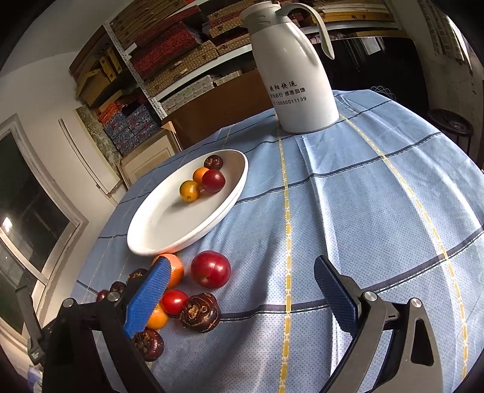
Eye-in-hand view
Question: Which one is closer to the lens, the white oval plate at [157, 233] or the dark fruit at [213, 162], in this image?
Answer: the white oval plate

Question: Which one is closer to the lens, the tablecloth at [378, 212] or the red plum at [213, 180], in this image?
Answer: the tablecloth

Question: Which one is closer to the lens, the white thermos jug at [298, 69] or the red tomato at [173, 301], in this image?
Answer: the red tomato

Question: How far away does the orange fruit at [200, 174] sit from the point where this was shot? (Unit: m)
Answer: Approximately 0.327 meters.

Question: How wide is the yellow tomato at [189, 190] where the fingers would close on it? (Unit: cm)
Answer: Maybe 3.6 centimeters.

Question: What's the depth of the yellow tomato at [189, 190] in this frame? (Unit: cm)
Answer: It's 30.9 centimeters away.

